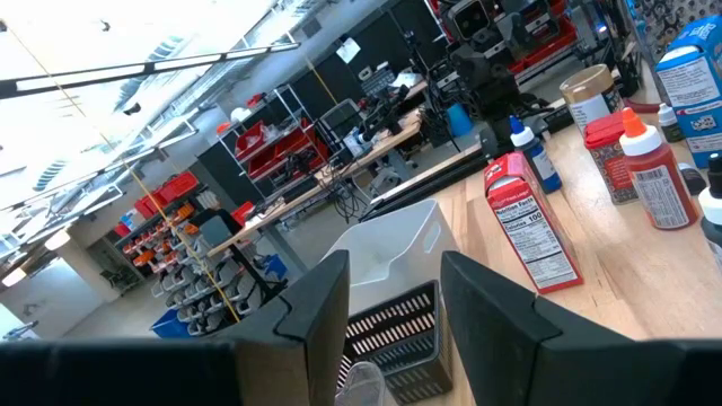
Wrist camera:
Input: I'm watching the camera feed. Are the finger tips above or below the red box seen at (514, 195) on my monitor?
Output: below
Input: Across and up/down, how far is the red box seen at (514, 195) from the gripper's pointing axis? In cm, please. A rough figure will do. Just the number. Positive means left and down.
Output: (-12, 4)
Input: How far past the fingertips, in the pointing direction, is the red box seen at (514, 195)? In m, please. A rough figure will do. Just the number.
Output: 0.20
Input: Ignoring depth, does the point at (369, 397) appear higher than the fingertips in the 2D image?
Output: no
